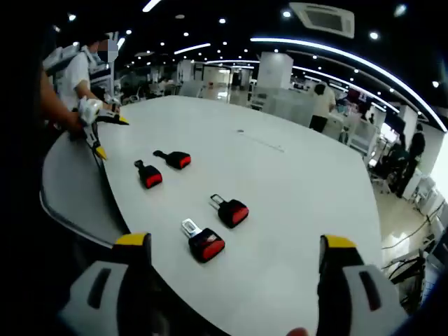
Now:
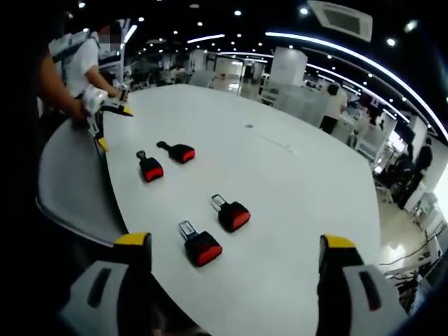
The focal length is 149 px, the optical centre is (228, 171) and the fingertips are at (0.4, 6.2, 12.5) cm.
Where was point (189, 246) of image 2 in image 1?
[192, 243]
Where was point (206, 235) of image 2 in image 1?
[209, 231]
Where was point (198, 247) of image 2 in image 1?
[201, 244]
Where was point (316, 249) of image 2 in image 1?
[316, 248]
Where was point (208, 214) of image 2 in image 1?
[208, 213]
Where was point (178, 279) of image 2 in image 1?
[184, 276]
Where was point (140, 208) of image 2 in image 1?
[142, 212]
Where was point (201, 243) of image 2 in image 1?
[204, 239]
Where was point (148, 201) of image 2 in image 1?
[150, 206]
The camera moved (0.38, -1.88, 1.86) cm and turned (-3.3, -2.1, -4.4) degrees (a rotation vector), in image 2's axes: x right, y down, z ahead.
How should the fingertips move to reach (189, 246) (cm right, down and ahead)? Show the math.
Match in image 1: (192, 243)
Lens distortion: too large to triangulate
Depth ≈ 20.7 cm
Right of the camera ≈ -6.3 cm
Down from the camera ≈ 11.9 cm
From the fingertips = (right, down, depth) − fingertips = (-6.3, 11.9, 20.7) − (0.4, 6.2, 12.5) = (-6.7, 5.7, 8.2) cm
Between the fingers? no
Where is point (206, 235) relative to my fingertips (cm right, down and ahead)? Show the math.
Match in image 1: (209, 231)
Lens distortion: too large to triangulate
Depth ≈ 22.5 cm
Right of the camera ≈ -3.6 cm
Down from the camera ≈ 10.5 cm
From the fingertips = (right, down, depth) − fingertips = (-3.6, 10.5, 22.5) − (0.4, 6.2, 12.5) = (-4.0, 4.3, 10.0) cm
Between the fingers? no
